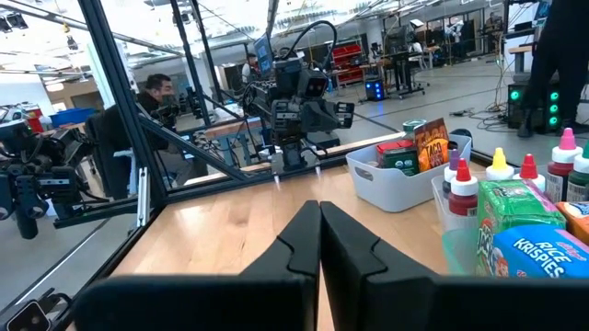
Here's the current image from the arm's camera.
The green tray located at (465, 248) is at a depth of 11.7 inches.
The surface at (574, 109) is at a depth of 111.1 inches.
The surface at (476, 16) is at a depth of 217.0 inches.
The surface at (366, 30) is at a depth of 222.1 inches.
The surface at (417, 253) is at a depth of 15.3 inches.
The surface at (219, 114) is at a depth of 91.1 inches.
